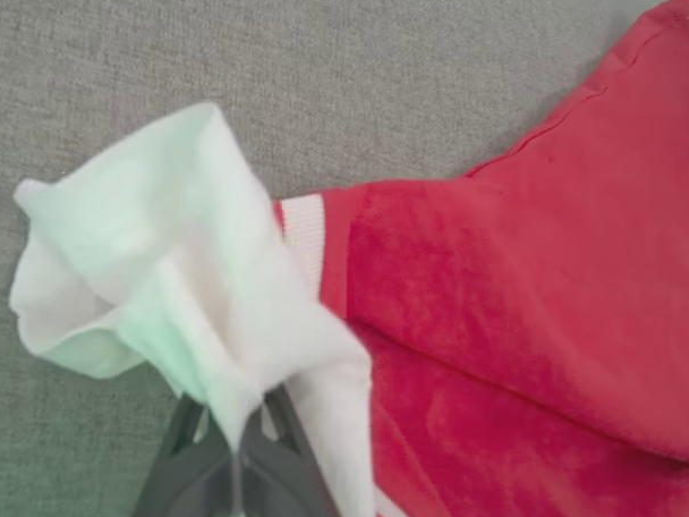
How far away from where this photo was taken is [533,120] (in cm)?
21.1

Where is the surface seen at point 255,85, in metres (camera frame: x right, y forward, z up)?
(-0.025, 0.155, 0.048)

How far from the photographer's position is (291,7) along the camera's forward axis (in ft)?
0.56

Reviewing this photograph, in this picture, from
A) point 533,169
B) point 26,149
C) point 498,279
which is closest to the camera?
point 26,149

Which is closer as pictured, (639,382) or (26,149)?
(26,149)

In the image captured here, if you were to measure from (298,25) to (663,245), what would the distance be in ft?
0.50

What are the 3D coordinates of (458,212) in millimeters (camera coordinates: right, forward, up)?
(28, 147, 12)

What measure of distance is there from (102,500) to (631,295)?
0.570 ft

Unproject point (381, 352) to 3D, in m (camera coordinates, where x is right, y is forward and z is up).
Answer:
(0.009, 0.145, -0.024)

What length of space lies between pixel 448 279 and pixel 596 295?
0.220 ft

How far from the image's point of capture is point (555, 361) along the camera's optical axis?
0.15 metres

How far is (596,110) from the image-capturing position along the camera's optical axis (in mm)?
226

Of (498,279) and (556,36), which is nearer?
(498,279)

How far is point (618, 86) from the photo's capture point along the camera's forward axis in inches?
9.39

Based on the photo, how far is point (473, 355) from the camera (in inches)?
5.85

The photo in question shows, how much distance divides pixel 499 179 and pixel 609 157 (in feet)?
0.20

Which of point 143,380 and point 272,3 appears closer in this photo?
point 143,380

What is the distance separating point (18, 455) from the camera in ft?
0.34

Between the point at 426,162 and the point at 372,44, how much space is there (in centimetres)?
4.2

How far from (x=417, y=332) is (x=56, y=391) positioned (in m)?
0.09

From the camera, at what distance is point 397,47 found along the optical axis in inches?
7.42

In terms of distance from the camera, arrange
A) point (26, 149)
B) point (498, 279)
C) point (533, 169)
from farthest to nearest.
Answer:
1. point (533, 169)
2. point (498, 279)
3. point (26, 149)

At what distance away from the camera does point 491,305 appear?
14.7 cm
